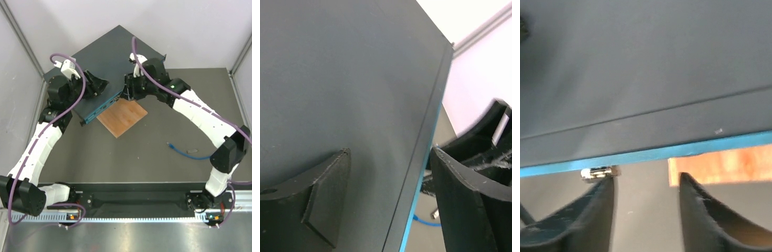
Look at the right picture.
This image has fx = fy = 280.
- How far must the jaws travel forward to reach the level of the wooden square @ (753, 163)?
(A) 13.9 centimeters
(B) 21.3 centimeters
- A
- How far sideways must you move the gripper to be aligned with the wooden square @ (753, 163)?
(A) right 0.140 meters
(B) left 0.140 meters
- A
